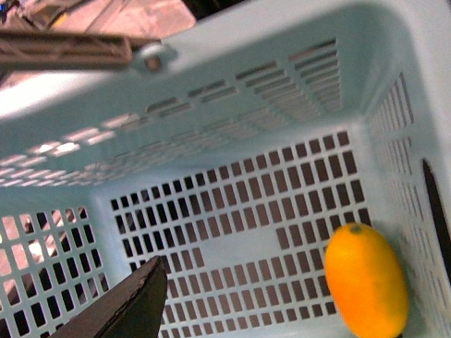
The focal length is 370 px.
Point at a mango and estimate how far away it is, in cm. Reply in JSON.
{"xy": [365, 280], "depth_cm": 30.2}
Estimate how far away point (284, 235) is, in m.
0.377
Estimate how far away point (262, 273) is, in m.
0.386
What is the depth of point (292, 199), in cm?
37.0
